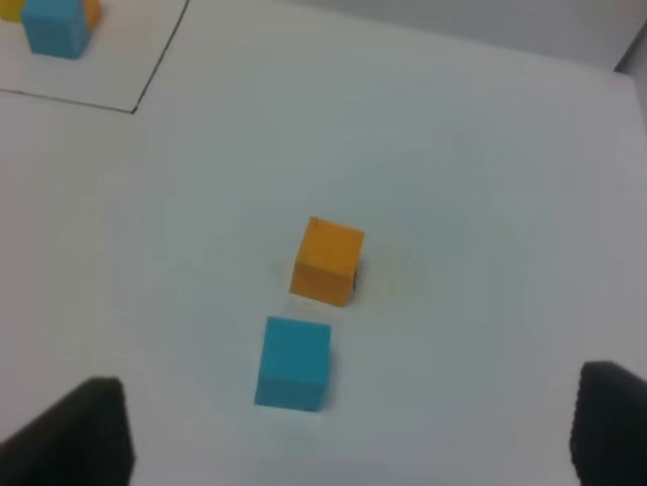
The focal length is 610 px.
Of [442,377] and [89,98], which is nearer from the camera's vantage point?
[442,377]

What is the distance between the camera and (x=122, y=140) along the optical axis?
0.495 meters

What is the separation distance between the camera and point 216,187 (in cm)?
48.1

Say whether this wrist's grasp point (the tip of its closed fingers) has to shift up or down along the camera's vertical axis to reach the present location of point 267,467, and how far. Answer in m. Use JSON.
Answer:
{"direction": "down", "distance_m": 0.098}

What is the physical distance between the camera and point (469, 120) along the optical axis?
58.7cm

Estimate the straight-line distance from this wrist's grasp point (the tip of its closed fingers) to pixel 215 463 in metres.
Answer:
0.259

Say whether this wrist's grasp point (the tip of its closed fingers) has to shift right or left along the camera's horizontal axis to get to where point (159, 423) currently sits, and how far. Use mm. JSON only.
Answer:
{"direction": "left", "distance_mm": 100}

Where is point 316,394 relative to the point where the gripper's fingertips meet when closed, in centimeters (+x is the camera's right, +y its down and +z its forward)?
(-0.8, 5.8, 24.2)

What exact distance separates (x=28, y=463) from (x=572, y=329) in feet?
1.407

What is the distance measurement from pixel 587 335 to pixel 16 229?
410 millimetres

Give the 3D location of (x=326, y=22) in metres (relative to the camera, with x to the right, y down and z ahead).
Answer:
(0.000, -0.231, 0.649)

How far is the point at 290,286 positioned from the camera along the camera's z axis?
0.426m

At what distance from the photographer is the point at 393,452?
37.4 centimetres

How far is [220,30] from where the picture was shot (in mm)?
608

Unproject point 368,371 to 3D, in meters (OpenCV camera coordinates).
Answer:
(0.028, 0.083, 0.405)

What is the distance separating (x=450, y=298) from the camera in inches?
17.80

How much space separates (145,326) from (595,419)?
331 mm

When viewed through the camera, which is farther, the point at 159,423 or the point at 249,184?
the point at 249,184

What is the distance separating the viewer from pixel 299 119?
0.547 meters

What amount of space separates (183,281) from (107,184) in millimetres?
105

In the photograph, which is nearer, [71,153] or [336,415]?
[336,415]

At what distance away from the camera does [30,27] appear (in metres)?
0.512

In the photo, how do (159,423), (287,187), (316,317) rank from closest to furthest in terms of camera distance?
1. (159,423)
2. (316,317)
3. (287,187)

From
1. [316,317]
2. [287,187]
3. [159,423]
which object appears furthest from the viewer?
[287,187]

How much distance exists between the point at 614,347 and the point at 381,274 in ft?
0.571

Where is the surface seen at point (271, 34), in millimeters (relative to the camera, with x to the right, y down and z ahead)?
(-55, -209, 618)

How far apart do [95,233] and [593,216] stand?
15.87 inches
